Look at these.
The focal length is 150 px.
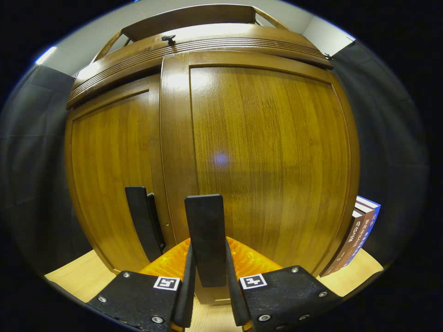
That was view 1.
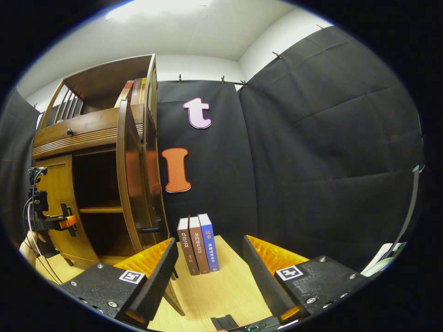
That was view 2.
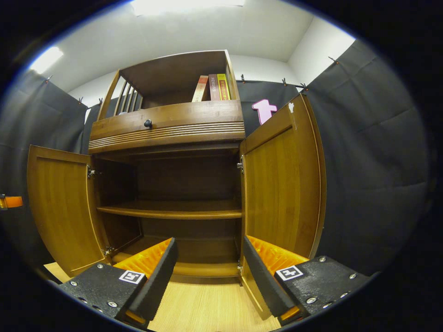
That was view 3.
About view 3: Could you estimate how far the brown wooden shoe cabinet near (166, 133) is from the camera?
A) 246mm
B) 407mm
B)
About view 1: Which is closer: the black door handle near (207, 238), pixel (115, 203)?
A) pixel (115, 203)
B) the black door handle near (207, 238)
B)
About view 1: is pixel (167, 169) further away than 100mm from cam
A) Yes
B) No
A)
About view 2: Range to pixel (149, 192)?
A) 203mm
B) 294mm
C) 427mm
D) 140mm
C)
